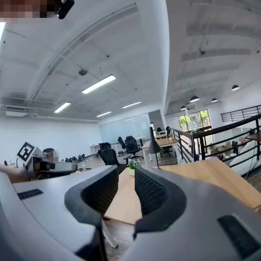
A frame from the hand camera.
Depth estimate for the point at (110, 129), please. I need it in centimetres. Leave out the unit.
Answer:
640.3
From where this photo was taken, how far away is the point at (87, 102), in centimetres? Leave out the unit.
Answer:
490.7
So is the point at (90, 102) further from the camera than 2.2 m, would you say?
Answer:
yes
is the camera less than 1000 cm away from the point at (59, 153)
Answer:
yes
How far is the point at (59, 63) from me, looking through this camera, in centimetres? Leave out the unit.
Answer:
159.4
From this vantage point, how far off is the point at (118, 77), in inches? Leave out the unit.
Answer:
134.2
